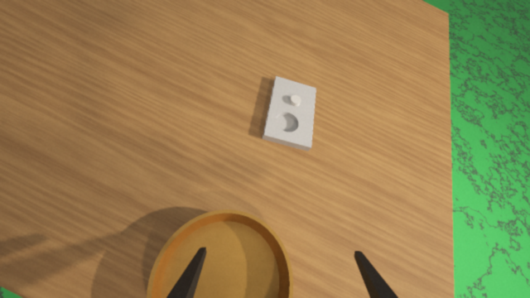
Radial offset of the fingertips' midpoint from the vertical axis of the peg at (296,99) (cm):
19.8 centimetres
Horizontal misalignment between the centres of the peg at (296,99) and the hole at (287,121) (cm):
3.6 centimetres
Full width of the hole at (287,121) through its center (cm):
3.1 centimetres
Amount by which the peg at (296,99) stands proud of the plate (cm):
0.6 centimetres
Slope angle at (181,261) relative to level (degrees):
0 degrees
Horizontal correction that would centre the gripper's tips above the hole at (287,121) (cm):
16.2 centimetres
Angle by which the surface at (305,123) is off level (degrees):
0 degrees
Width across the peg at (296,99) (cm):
1.5 centimetres
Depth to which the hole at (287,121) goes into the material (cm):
0.8 centimetres
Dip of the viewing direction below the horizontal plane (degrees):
60 degrees
